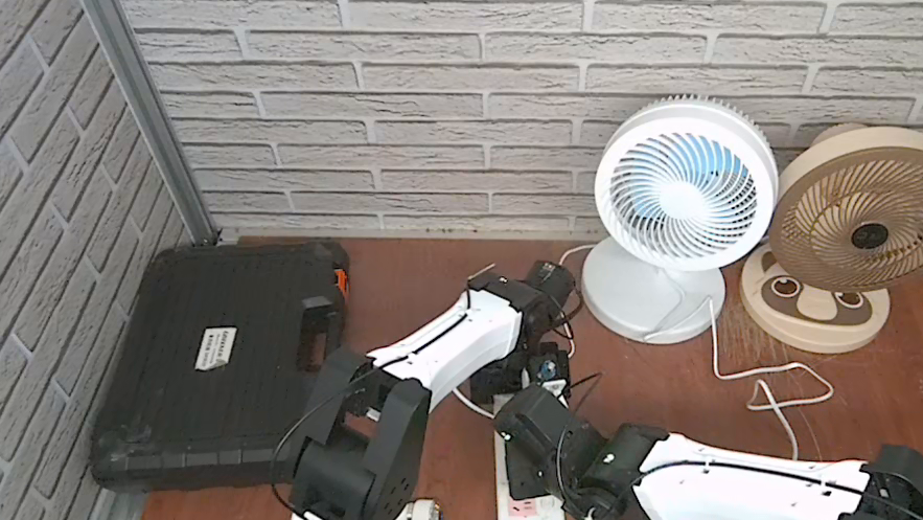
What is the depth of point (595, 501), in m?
0.637
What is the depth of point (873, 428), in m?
1.012
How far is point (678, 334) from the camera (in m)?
1.070
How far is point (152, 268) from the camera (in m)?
1.082
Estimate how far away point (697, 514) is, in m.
0.591
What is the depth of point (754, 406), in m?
1.019
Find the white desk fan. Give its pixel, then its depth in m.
(684, 185), 0.908 m
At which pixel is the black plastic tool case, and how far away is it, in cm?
(225, 356), 98.5 cm
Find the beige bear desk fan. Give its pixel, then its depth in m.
(860, 216), 0.923 m
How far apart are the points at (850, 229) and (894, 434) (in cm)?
29.0
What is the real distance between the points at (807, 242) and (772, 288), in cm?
18.1
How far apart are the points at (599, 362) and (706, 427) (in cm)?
17.2
